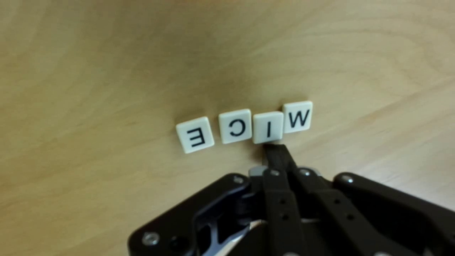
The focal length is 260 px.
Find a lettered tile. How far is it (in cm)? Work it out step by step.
Location: (193, 129)
Edges: (179, 139), (210, 130)
Span in pixels = √((210 - 179)² + (139 - 130)²) = 32 px
True span ≈ 1.8 cm
Distance = focal length · true span / span in pixels = 260 · 1.8 / 32 = 14.6 cm
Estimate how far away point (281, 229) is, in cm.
8.1
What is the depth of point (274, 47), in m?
0.137
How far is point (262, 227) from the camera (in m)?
0.093
